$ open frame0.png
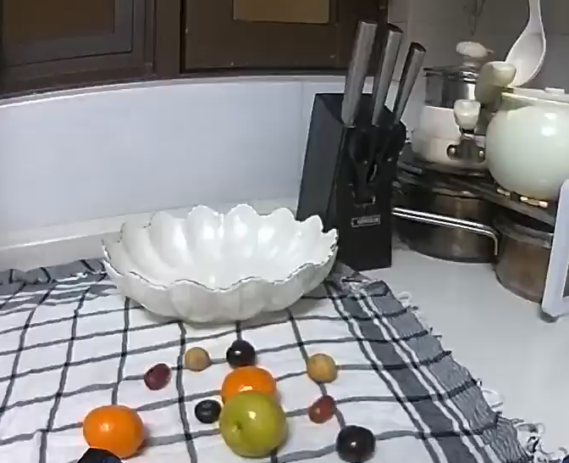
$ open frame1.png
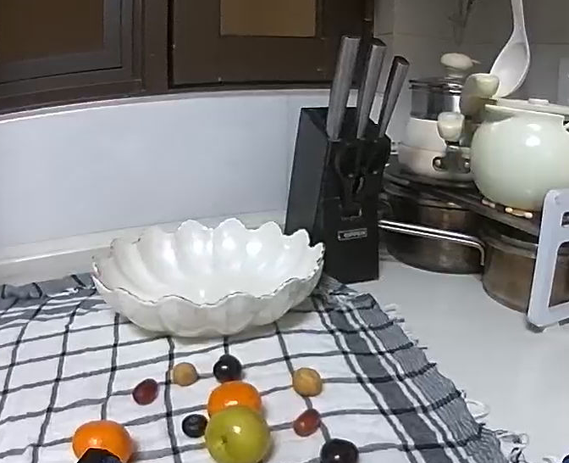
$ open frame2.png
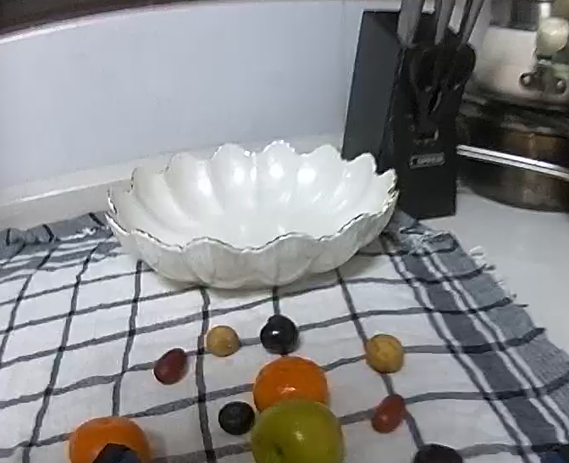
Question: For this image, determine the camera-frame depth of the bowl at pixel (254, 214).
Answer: 23.4in

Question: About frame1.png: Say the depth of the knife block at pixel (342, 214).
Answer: 27.1in

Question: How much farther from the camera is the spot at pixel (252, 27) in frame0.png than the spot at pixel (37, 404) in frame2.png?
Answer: 19.0in

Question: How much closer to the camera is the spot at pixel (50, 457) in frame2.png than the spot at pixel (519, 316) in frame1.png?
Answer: 12.7in

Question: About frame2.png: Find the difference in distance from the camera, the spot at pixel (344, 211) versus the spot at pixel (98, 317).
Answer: 4.9in

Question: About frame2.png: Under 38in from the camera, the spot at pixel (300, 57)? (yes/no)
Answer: yes

